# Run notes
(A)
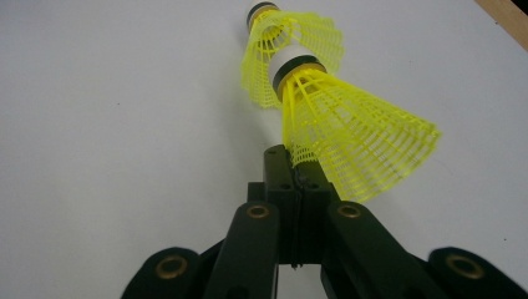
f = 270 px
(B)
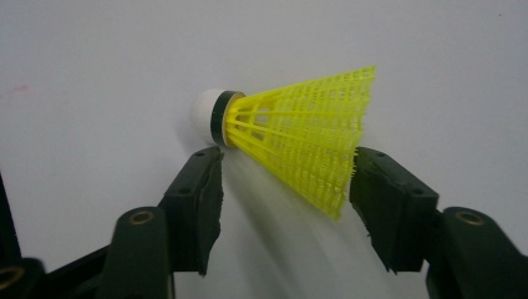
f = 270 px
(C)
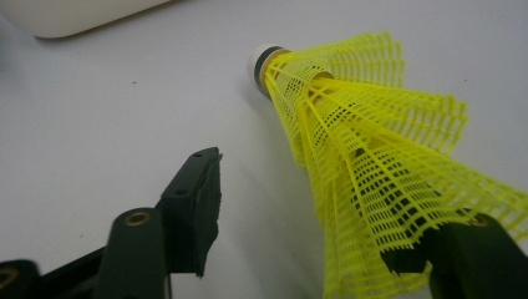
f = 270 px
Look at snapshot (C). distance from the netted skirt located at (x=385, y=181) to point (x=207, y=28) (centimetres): 18.5
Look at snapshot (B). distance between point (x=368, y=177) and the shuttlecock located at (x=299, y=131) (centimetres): 2.8
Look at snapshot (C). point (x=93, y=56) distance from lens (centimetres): 19.4
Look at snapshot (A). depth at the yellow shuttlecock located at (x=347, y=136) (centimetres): 11.2
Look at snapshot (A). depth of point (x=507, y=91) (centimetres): 23.2
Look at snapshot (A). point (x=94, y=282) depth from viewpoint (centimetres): 12.9
